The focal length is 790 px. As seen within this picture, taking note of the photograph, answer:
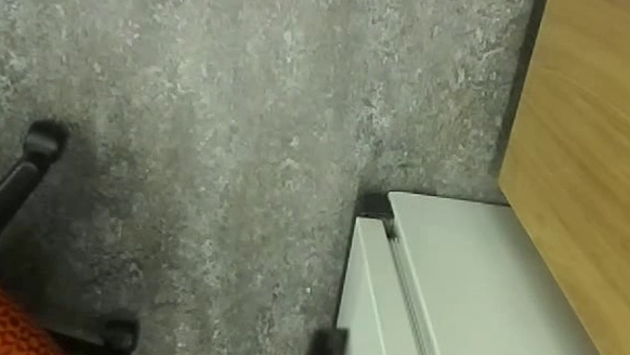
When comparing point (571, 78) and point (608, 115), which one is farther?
point (571, 78)

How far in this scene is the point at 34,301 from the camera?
1.346 metres

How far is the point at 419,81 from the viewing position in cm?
120.3

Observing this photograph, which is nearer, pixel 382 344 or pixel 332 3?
pixel 382 344

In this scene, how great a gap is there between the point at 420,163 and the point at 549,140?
32.8 centimetres

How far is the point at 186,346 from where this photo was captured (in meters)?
1.377

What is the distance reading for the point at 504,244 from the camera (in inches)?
43.46

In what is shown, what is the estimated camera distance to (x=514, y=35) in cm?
118.0

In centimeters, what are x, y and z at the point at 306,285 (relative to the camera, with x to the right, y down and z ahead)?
(-1.2, 18.1, 133.1)

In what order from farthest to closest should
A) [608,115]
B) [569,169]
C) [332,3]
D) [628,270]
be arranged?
[332,3]
[569,169]
[608,115]
[628,270]

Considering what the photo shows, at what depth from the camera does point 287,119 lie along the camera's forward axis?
1.227 m

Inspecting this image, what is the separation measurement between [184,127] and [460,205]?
437 mm

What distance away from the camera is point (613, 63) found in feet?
2.592

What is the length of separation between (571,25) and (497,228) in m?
0.341

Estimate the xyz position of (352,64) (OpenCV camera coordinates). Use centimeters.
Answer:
(5.8, -16.6, 119.4)

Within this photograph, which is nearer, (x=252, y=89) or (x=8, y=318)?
(x=8, y=318)

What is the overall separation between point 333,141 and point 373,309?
0.400 m

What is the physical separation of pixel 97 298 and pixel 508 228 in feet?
2.230

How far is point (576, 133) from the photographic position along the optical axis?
2.821ft

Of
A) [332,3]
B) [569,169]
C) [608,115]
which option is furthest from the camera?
[332,3]

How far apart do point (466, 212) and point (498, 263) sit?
0.588 feet

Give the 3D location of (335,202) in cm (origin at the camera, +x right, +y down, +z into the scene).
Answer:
(3.4, 4.1, 127.5)

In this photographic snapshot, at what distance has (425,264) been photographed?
3.285 feet
